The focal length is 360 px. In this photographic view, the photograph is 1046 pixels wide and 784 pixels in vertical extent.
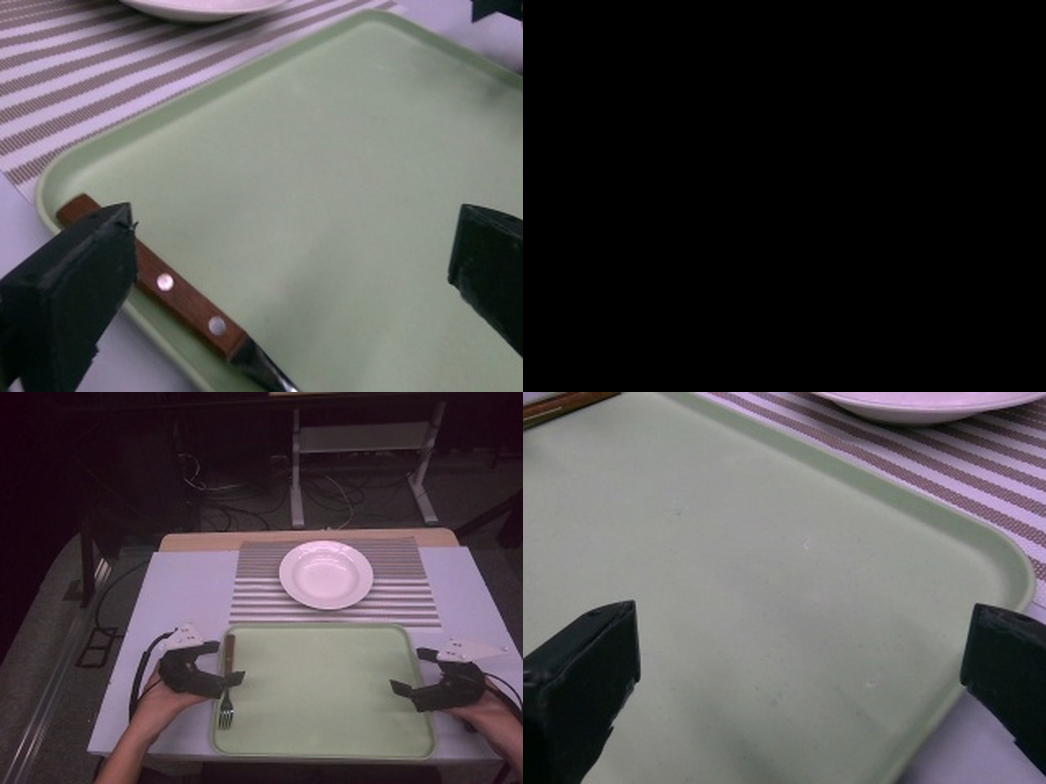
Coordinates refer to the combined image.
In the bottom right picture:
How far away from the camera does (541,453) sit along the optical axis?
0.839 ft

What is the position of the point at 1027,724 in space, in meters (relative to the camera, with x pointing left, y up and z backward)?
(-0.049, -0.028, -0.075)

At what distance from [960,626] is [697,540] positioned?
0.434 feet

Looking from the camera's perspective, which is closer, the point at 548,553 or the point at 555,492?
the point at 548,553

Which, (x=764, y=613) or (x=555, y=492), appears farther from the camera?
(x=555, y=492)

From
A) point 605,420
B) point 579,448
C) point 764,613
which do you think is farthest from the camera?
point 605,420

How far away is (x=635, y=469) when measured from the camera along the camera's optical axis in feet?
0.773

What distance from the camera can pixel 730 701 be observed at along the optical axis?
133 millimetres

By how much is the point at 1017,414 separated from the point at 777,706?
27.9 cm

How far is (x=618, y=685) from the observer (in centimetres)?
7.4

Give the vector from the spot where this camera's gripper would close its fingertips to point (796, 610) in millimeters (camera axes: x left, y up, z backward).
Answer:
(-3, -3, -45)

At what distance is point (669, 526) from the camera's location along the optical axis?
19.7cm

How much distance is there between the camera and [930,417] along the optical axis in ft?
0.725

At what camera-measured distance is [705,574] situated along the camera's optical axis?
17.3cm

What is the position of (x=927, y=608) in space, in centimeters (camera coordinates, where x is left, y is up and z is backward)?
(-6.1, -0.9, -15.6)

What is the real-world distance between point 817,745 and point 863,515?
0.123 meters

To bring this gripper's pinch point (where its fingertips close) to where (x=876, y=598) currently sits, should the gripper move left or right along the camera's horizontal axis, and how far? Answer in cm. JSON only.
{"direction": "right", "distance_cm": 3.8}

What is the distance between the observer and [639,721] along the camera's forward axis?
12.9 centimetres

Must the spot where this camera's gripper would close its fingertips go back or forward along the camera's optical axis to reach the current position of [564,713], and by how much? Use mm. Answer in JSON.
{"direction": "back", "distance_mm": 56}

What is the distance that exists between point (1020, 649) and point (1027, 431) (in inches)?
9.55

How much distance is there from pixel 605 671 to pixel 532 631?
11.8cm

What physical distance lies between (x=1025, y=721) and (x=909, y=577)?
98 millimetres

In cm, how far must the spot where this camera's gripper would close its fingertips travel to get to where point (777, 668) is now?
3.8

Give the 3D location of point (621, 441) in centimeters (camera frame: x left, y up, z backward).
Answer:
(12.3, 11.1, -26.1)

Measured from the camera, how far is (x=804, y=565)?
0.174 metres

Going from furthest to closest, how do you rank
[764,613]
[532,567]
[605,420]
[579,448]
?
1. [605,420]
2. [579,448]
3. [532,567]
4. [764,613]

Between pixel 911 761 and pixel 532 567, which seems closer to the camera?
pixel 911 761
